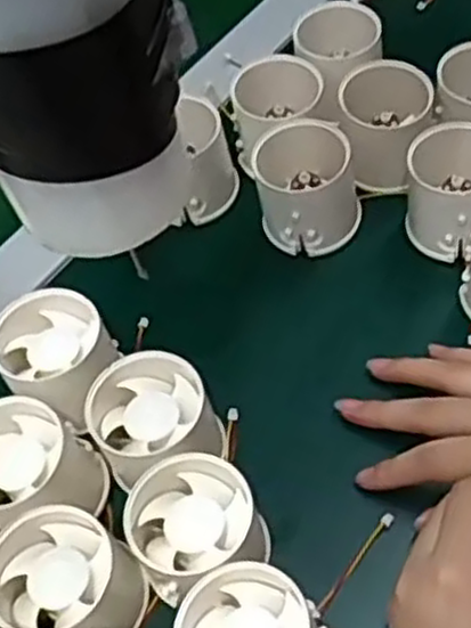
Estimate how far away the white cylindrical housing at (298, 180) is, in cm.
47.3
